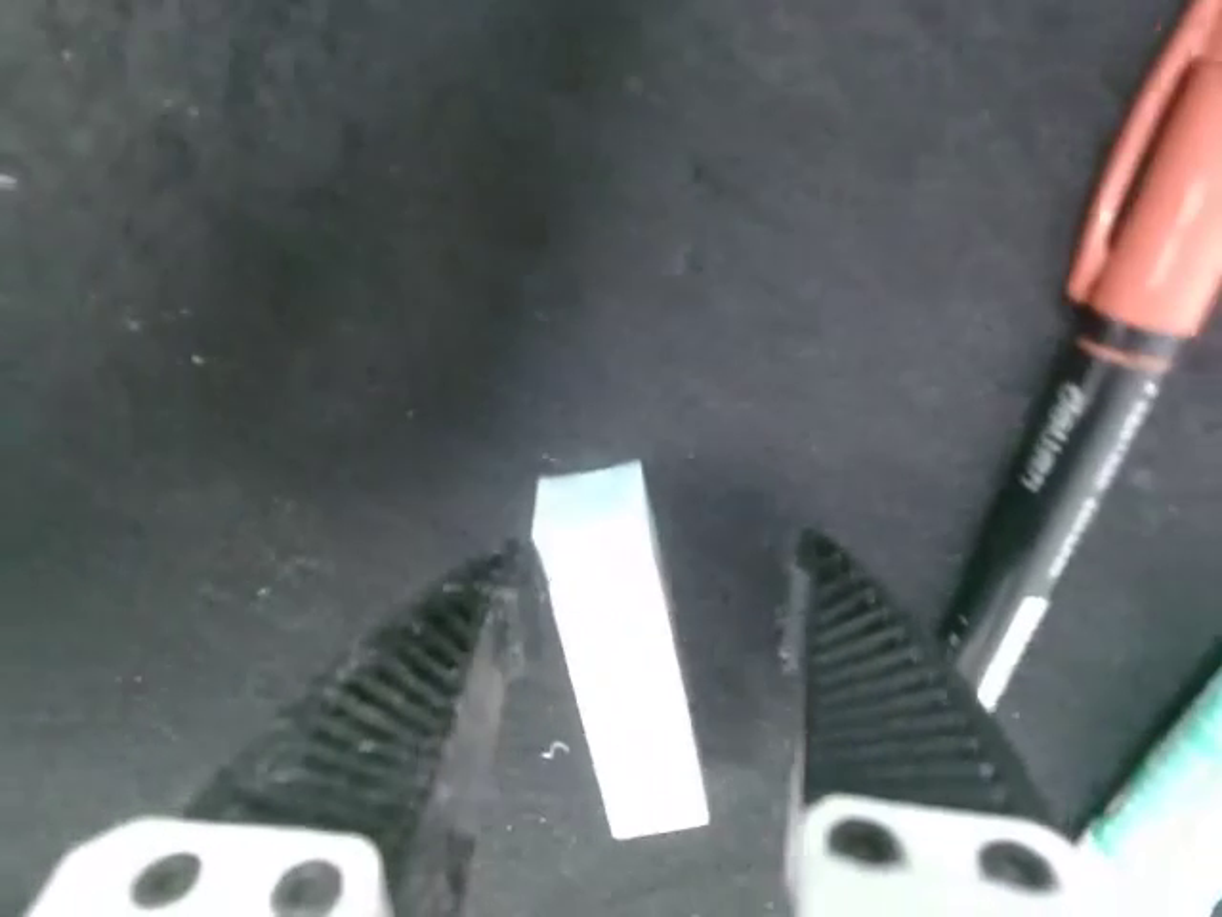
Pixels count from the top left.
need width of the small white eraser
15 mm
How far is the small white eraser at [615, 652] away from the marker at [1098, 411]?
69 mm
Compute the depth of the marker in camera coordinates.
107 mm
